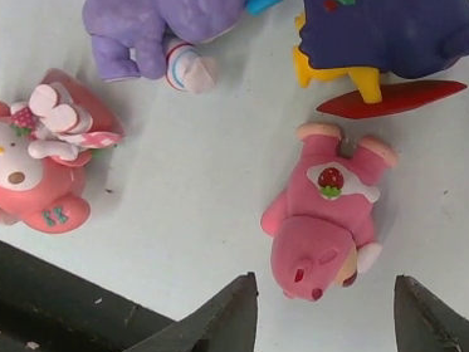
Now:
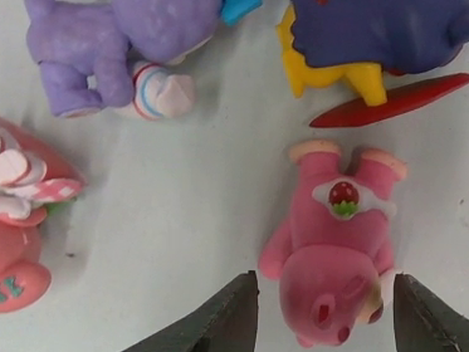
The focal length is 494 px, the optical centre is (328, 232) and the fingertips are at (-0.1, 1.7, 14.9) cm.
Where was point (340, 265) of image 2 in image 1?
[323, 236]
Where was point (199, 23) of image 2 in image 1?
[224, 15]
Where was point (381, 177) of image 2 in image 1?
[372, 164]
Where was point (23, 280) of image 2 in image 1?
[68, 211]
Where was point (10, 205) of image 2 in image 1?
[62, 149]
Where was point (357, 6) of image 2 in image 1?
[363, 15]
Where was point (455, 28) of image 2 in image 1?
[447, 45]
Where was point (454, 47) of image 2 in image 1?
[448, 60]
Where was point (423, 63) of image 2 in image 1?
[416, 72]
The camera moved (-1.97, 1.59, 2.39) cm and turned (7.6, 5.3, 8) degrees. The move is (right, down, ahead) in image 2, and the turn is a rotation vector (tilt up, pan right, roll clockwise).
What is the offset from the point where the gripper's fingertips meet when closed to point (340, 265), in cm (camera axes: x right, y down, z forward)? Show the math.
Match in image 1: (323, 236)
Lens distortion: small
Corrected for the turn = (323, 236) rotated by (-7.6, -5.3, -8) degrees = (282, 306)
Parallax in x = 282 - 340 = -58 px
Pixels from centre = 282 - 328 = -46 px
Depth = (focal length × move right - pixels from centre × move ahead) / parallax = (494 × (-1.97) - (-46) × 2.39) / (-58) = (-973.18 - (-109.94)) / (-58) = -863.24 / (-58) = 14.9 cm
Right of the camera = (x - centre x) × depth / focal length = (340 - 328) × 14.9 / 494 = 0.4 cm
Down from the camera = (y - centre y) × depth / focal length = (265 - 232) × 14.9 / 494 = 1.0 cm
Offset = (right, down, depth) - fingertips = (0.4, 1.0, 14.9) - (-0.1, 1.7, 14.9) = (0.5, -0.7, 0.0) cm
Between the fingers? yes
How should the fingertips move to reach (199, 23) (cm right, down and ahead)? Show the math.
Match in image 1: (224, 15)
Lens distortion: small
Corrected for the turn = (224, 15) rotated by (-7.6, -5.3, -8) degrees = (157, 104)
Parallax in y = 104 - 23 = 81 px
Pixels from centre = 104 - 232 = -128 px
Depth = (focal length × move down - pixels from centre × move ahead) / parallax = (494 × 1.59 - (-128) × 2.39) / 81 = (785.46 - (-305.92)) / 81 = 1091.38 / 81 = 13.5 cm
Right of the camera = (x - centre x) × depth / focal length = (199 - 328) × 13.5 / 494 = -3.5 cm
Down from the camera = (y - centre y) × depth / focal length = (23 - 232) × 13.5 / 494 = -5.7 cm
Offset = (right, down, depth) - fingertips = (-3.5, -5.7, 13.5) - (-0.1, 1.7, 14.9) = (-3.4, -7.4, -1.4) cm
Between the fingers? no
